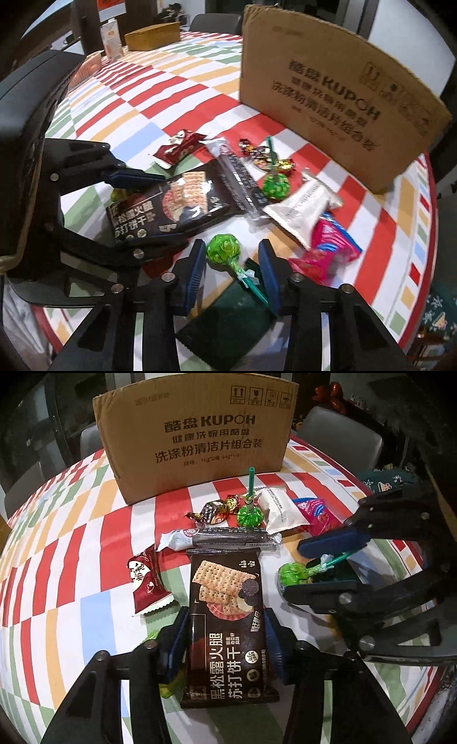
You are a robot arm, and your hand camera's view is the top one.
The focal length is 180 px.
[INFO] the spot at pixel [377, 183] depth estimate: 16 centimetres
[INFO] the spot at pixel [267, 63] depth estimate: 15 centimetres
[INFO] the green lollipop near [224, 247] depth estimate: 12 centimetres
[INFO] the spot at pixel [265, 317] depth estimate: 11 centimetres
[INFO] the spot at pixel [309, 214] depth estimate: 13 centimetres
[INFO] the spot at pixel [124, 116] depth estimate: 22 centimetres
